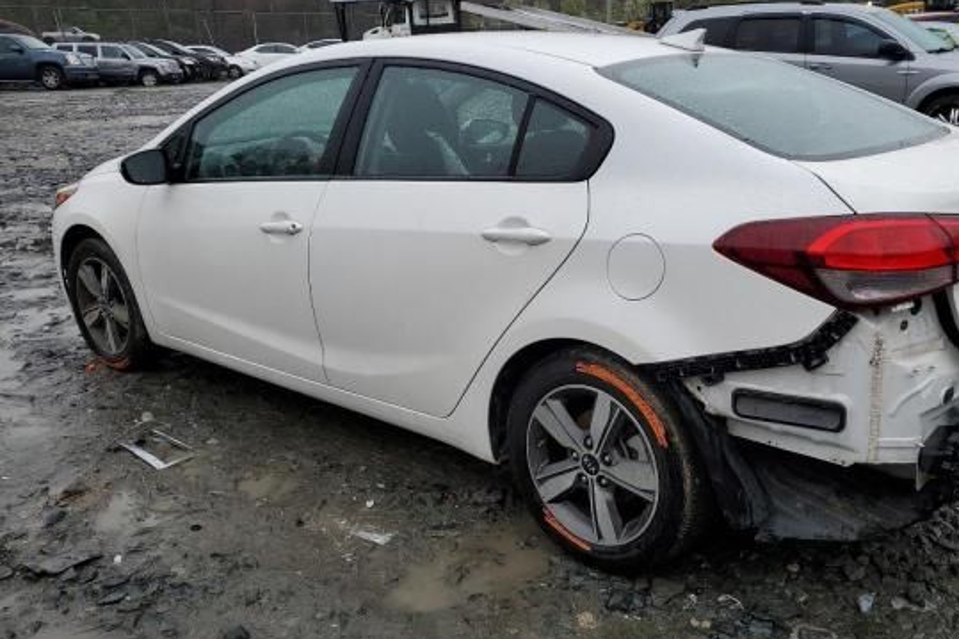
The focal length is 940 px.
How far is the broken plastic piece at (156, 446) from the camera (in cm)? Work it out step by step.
Opposite edges: (119, 444), (193, 454)
Real size ≈ 30.7 cm
Apparent size = √((193 − 119)² + (454 − 444)²) = 75 px
Distance = focal length × real size ÷ apparent size = 940 × 30.7 ÷ 75 = 384.8 cm
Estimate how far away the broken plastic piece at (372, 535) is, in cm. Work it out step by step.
Opposite edges: (350, 532), (392, 540)
Real size ≈ 14.5 cm
Apparent size = √((392 − 350)² + (540 − 532)²) = 43 px
Distance = focal length × real size ÷ apparent size = 940 × 14.5 ÷ 43 = 317.0 cm
